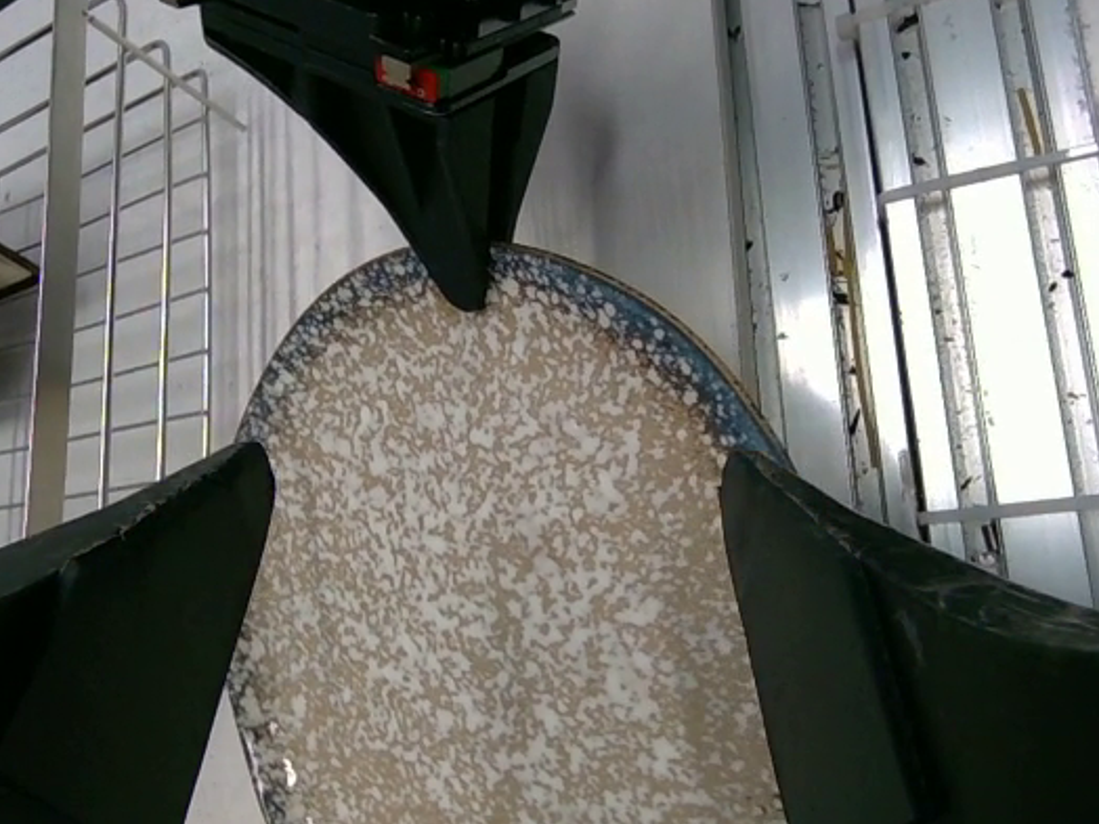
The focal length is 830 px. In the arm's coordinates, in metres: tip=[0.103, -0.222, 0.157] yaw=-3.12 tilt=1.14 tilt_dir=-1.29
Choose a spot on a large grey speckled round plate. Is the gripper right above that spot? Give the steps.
Large grey speckled round plate: at (491, 671)
Spot straight below the gripper: (680, 492)
Offset right in the image ≈ -0.082 m
Offset up in the image ≈ -0.061 m
Image right, in the arm's axes = (cos(yaw), sin(yaw)) = (cos(-3.12), sin(-3.12)) = (-1.000, -0.022)
Image up, in the arm's axes = (-sin(yaw), cos(yaw)) = (0.022, -1.000)
Move = offset right × image right + offset up × image up = -0.082 × (-1.000, -0.022) + (-0.061) × (0.022, -1.000) = (0.081, 0.063) m
Target = tip + move = (0.103, -0.222) + (0.081, 0.063) = (0.184, -0.159) m
Distance to move = √(0.081² + 0.063²) = 0.103 m
Lined up (within 0.02 m)? 0.103 ≥ 0.02, so no
